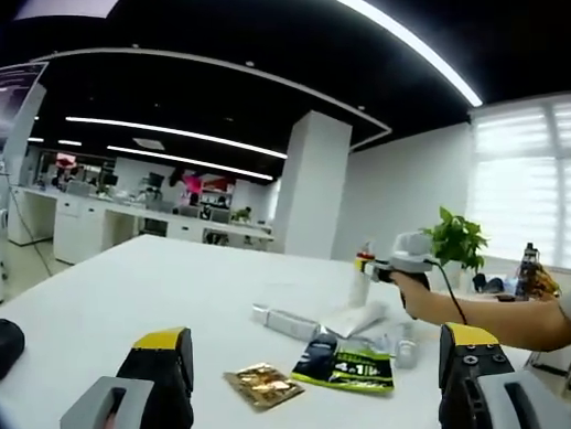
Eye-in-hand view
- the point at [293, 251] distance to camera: 3.16 meters
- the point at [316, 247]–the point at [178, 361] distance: 3.27 meters
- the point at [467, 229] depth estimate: 0.86 meters
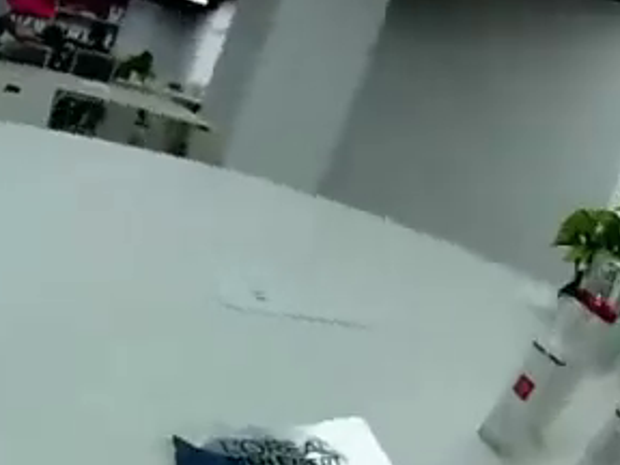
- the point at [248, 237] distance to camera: 0.54 meters
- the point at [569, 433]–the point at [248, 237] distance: 0.43 meters
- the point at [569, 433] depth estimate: 0.38 meters
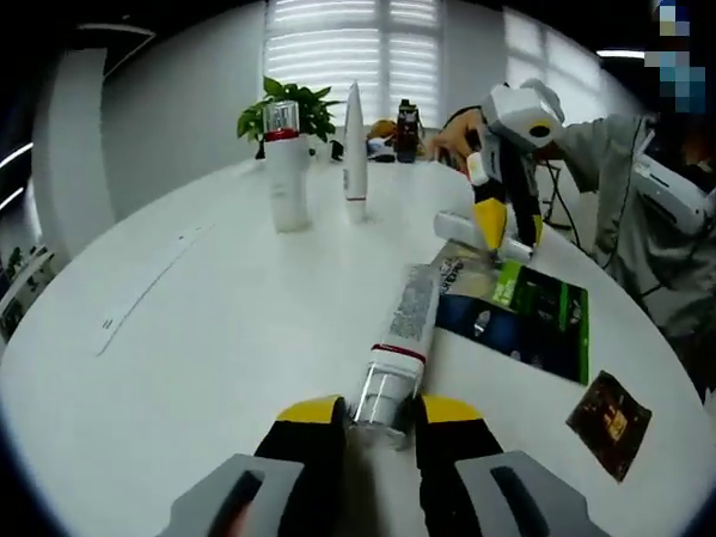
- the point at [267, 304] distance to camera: 0.19 meters
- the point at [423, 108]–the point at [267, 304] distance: 2.53 meters
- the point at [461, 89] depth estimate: 1.86 meters
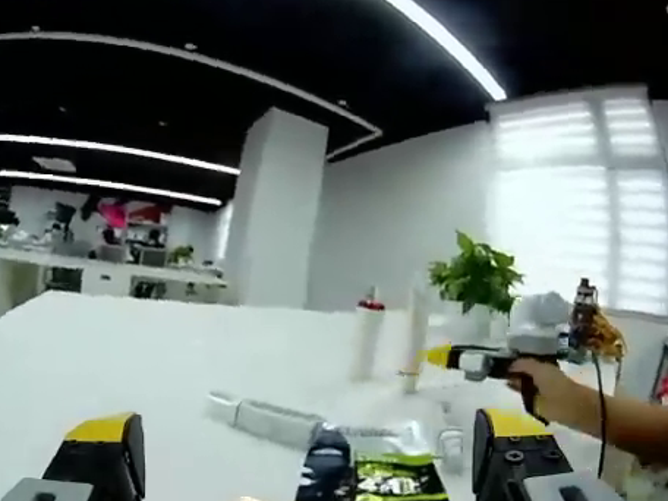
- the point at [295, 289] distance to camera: 3.29 meters
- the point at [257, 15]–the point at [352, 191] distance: 2.43 meters
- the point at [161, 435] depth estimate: 0.22 meters
